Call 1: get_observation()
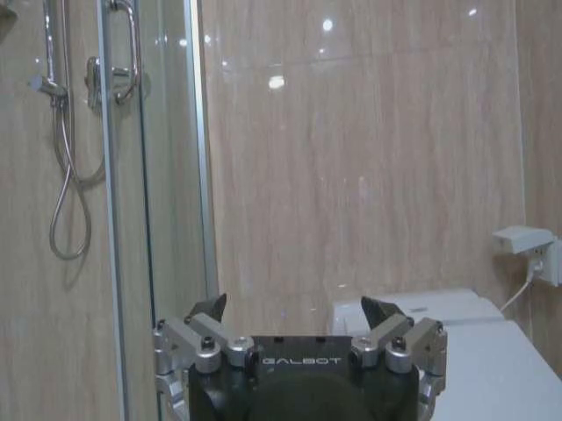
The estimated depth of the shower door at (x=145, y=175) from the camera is 55.1 cm.
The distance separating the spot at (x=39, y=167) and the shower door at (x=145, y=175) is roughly 68.3 cm.
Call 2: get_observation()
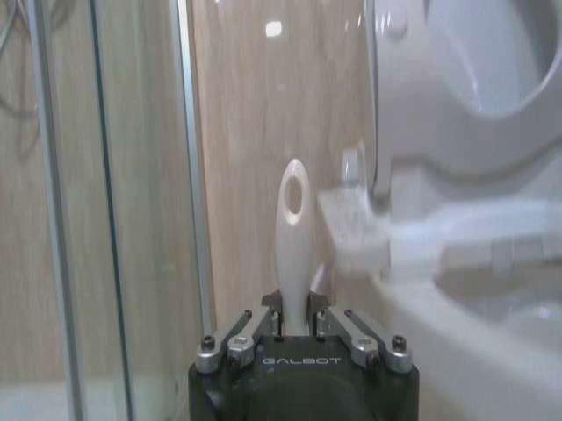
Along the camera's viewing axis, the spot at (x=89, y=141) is 71.7 cm out.
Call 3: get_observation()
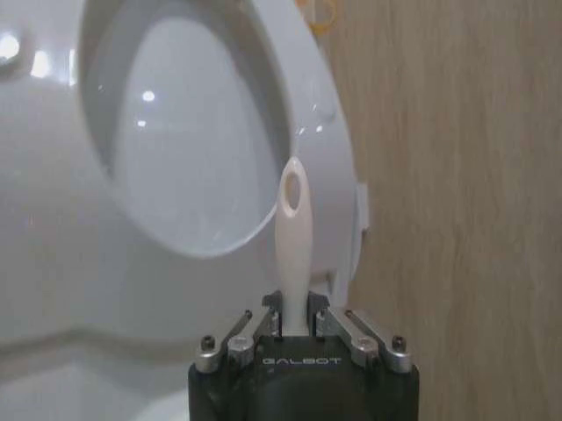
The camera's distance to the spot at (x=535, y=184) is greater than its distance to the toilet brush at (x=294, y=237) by 23.4 cm.
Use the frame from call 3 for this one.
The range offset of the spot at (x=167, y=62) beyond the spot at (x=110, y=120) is 6.1 cm.
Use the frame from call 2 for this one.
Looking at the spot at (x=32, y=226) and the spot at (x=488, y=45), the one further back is the spot at (x=32, y=226).
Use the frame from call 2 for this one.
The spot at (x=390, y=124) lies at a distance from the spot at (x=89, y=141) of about 71.2 cm.
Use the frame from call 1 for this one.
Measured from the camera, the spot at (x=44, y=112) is 96.7 cm away.
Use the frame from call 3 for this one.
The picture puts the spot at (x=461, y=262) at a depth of 49.1 cm.
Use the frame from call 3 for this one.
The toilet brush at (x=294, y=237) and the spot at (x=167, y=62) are 26.0 cm apart.
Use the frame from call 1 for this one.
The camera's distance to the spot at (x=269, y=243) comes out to 90.4 cm.
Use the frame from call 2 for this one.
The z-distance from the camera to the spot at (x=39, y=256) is 77.4 cm.
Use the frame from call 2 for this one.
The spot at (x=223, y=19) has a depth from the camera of 76.2 cm.
